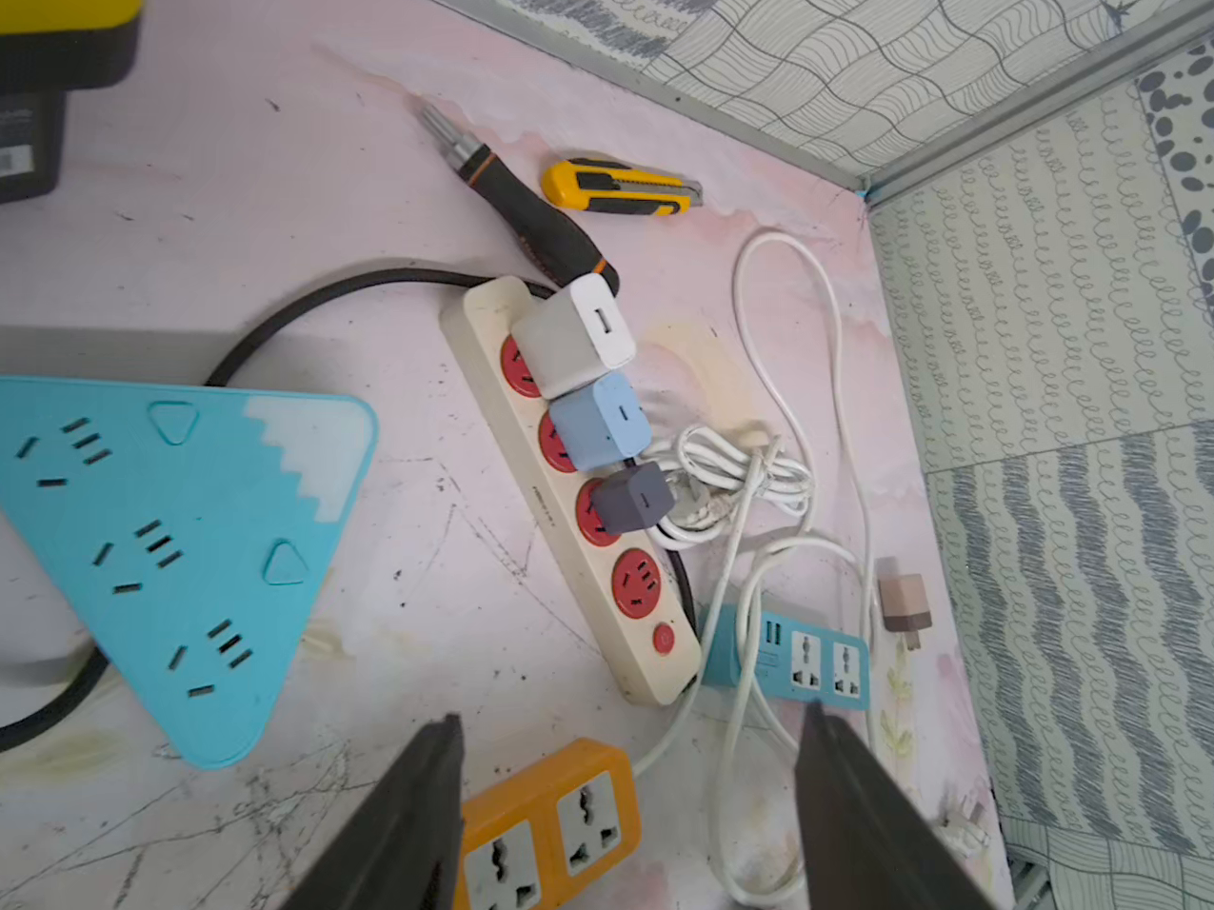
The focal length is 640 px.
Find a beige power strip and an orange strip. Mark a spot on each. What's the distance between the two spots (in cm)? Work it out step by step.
Beige power strip: pixel (574, 521), depth ≈ 35.8 cm
Orange strip: pixel (541, 837), depth ≈ 30.3 cm
Gap in the image plane ≈ 13.1 cm
Depth gap = 35.8 − 30.3 = 5.5 cm
Total distance = √(gap in the image plane² + depth gap²) = √(13.1² + 5.5²) = 14.2 cm
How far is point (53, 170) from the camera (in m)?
0.247
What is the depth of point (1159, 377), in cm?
61.6
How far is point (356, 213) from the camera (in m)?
0.349
